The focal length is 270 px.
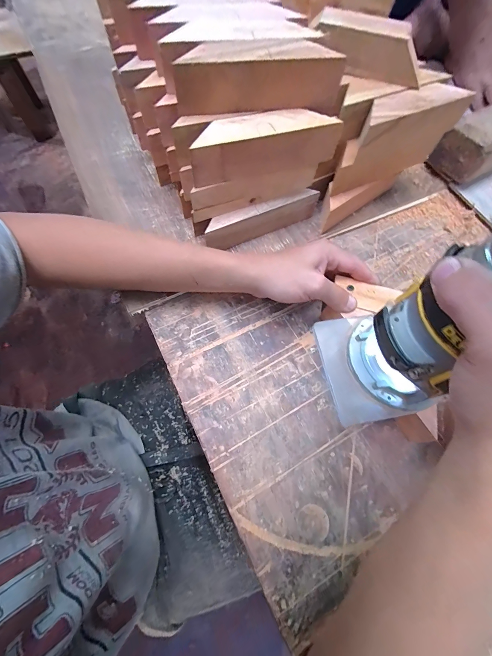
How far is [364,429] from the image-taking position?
11.03 inches

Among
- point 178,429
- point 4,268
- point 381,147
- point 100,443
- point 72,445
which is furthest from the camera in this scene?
point 178,429

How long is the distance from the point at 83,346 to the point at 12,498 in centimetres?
119.9

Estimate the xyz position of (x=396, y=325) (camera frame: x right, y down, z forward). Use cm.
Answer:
(10.6, -0.2, 19.0)

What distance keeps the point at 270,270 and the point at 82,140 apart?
1.334 feet

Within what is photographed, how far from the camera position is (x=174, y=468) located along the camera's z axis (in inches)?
19.49

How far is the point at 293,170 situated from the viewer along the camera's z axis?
1.012 feet

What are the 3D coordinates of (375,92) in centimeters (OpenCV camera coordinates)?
(14.5, -26.4, 30.0)

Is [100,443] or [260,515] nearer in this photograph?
[260,515]

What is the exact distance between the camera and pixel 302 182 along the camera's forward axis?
33.4 cm

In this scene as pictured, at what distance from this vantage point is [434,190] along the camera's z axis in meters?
0.428

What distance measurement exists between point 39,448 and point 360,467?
0.344 m

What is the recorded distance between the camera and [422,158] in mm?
375

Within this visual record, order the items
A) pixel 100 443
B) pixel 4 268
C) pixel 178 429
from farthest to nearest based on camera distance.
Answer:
pixel 178 429
pixel 100 443
pixel 4 268

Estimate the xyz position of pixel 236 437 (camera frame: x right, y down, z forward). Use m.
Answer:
(-0.010, 0.110, 0.271)

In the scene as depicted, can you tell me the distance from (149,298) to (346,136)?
0.303m

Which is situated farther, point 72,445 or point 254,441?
point 72,445

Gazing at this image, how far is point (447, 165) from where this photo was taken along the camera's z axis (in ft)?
1.376

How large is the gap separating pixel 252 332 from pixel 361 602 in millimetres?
232

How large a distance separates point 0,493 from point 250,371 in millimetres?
238

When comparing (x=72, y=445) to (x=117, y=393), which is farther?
(x=117, y=393)

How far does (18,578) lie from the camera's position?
204mm

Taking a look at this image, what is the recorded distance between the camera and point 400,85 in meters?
0.310
